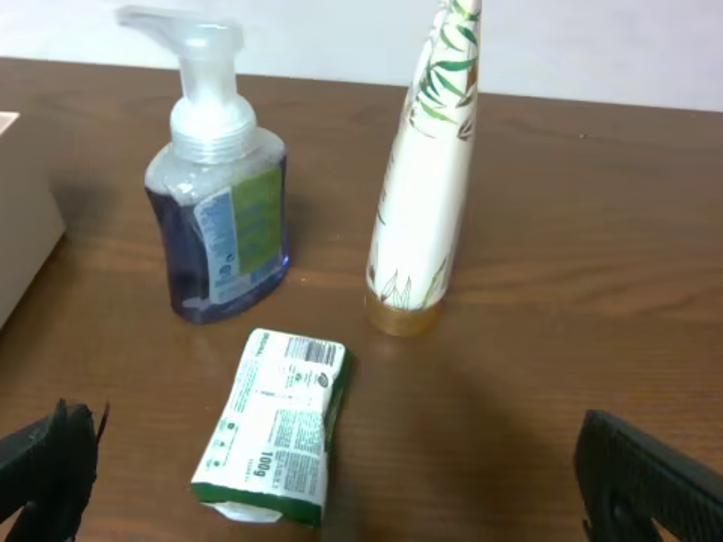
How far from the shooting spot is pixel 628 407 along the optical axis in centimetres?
27.7

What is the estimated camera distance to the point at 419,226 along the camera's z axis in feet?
0.805

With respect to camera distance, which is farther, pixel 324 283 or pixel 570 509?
pixel 324 283

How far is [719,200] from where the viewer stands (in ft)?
1.455

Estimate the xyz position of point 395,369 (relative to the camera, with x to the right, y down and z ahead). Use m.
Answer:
(0.019, 0.056, 0.282)

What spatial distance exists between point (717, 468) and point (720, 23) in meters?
0.493

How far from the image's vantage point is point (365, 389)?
0.887 ft

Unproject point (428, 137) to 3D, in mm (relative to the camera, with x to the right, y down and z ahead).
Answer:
(29, -59, 216)

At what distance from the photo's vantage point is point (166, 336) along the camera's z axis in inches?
11.18

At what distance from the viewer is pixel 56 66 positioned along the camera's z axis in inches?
21.83

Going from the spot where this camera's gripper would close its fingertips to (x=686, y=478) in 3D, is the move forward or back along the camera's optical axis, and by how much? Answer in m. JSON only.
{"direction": "back", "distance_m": 0.026}

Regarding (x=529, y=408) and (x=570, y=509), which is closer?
(x=570, y=509)

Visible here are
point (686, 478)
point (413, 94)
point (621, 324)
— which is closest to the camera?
point (686, 478)

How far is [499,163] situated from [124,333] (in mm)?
352

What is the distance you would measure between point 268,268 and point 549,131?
362mm

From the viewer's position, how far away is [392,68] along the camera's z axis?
0.573 m

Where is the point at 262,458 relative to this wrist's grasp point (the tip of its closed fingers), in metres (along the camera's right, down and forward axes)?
(-0.036, 0.045, 0.110)

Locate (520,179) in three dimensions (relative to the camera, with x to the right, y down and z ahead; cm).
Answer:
(14.1, -8.1, 44.5)

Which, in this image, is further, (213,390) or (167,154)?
(213,390)

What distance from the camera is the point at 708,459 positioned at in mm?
258

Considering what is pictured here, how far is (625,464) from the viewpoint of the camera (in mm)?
80

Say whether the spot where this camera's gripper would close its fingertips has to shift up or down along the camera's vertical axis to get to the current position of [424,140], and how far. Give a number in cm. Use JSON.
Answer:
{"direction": "up", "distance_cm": 9.2}

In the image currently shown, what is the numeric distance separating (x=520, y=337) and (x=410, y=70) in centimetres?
38.6

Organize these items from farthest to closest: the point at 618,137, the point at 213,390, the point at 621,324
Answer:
the point at 618,137 > the point at 621,324 > the point at 213,390

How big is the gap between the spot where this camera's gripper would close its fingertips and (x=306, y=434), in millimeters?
127

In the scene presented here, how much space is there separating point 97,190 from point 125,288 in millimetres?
124

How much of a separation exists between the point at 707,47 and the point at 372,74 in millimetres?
361
